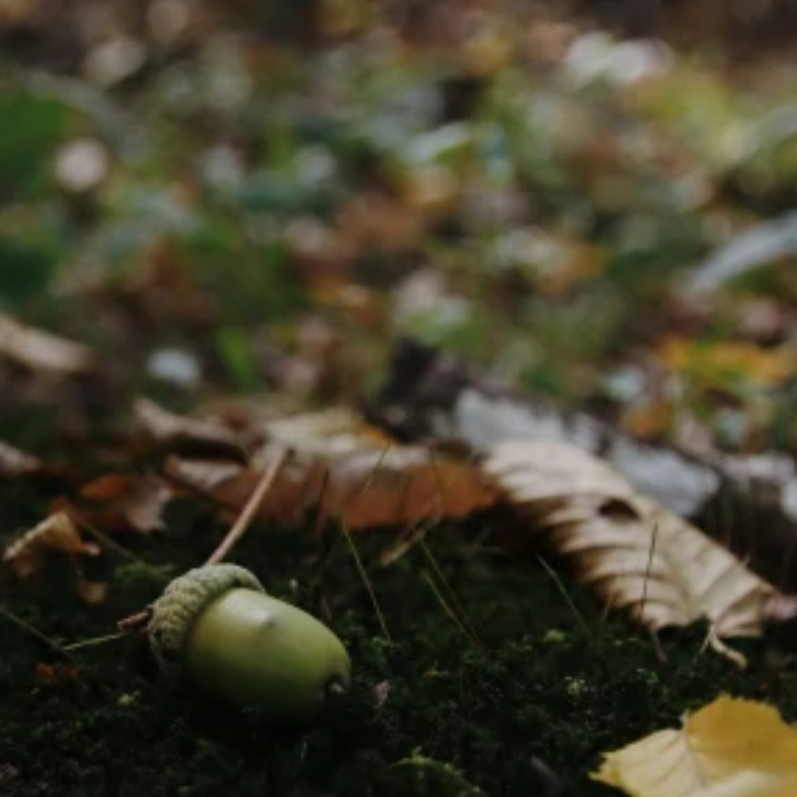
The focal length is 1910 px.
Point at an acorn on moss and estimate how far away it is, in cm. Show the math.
Pixel: (249, 645)
Edges: (157, 600), (344, 695)
Span in pixels = √((344 − 157)² + (695 − 600)²) = 210 px
Actual span ≈ 2.8 cm
Distance = focal length × actual span ÷ span in pixels = 1910 × 2.8 ÷ 210 = 25.5 cm
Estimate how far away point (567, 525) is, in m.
0.312
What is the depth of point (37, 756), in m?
0.263
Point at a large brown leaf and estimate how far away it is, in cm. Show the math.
Pixel: (633, 542)
Edges: (494, 450), (762, 628)
Span in pixels = √((762 − 494)² + (628 − 450)²) = 322 px
Actual span ≈ 5.2 cm
Distance = focal length × actual span ÷ span in pixels = 1910 × 5.2 ÷ 322 = 30.8 cm
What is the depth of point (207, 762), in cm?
25.7
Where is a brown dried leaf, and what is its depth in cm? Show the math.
Pixel: (344, 486)
Edges: (168, 477), (494, 489)
Span in pixels = √((494 − 168)² + (489 − 477)²) = 326 px
Actual span ≈ 5.5 cm
Distance = focal length × actual span ÷ span in pixels = 1910 × 5.5 ÷ 326 = 32.2 cm
